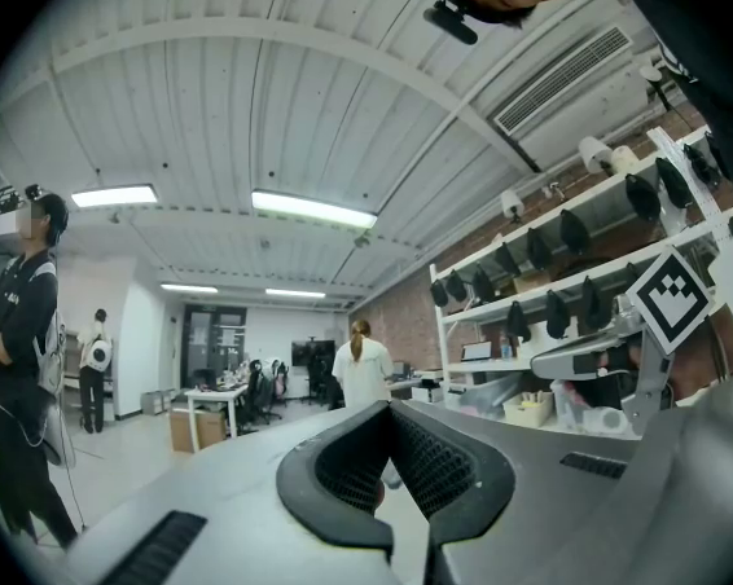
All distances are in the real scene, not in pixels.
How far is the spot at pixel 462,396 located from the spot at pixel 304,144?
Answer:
2.42 meters.
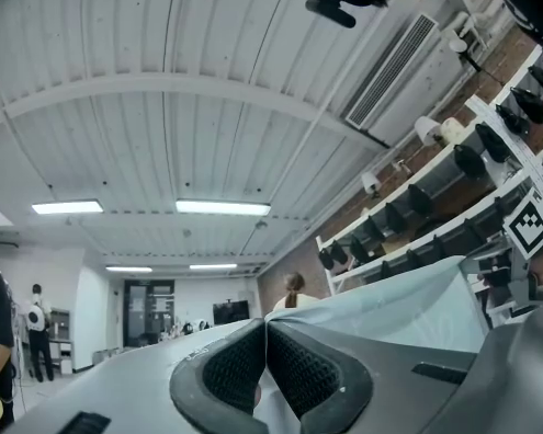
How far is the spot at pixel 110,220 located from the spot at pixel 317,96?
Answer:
3.33 meters.
